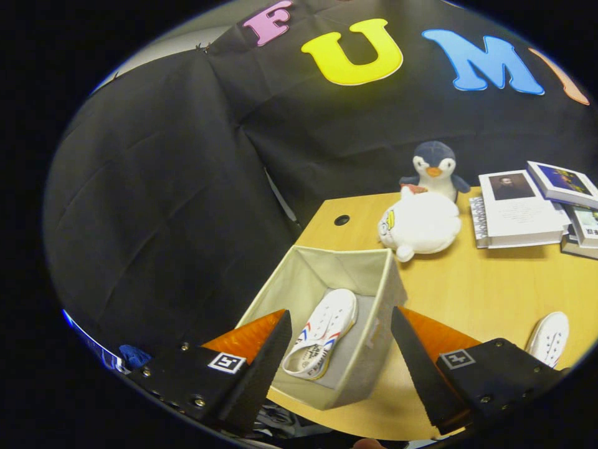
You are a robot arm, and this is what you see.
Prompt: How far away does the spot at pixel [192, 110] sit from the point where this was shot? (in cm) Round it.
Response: ~64 cm

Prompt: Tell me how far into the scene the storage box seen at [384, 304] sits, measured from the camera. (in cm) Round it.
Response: ~22 cm

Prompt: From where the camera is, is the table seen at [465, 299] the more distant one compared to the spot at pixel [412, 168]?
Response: nope

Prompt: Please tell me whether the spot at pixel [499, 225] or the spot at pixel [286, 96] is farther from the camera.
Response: the spot at pixel [286, 96]

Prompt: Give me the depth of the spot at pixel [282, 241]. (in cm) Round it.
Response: ~109 cm

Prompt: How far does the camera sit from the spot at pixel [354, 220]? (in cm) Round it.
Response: ~67 cm

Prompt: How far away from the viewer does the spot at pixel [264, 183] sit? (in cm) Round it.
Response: ~99 cm

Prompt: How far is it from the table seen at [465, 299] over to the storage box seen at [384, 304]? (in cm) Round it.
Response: ~20 cm

